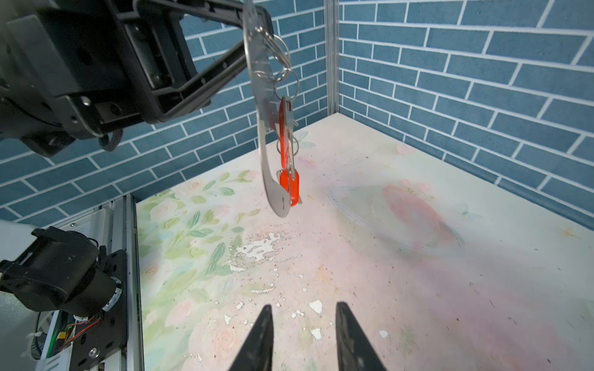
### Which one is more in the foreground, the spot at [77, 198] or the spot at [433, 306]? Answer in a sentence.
The spot at [433, 306] is nearer.

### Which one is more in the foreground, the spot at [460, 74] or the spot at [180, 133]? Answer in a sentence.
The spot at [460, 74] is nearer.

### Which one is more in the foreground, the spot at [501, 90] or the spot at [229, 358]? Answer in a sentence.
The spot at [229, 358] is nearer.

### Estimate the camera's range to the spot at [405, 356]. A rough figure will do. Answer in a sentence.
It's 28 centimeters away.

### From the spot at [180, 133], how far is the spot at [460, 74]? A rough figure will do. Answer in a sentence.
My estimate is 70 centimeters.

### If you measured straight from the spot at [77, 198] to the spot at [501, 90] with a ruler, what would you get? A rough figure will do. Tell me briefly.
98 centimeters or so.

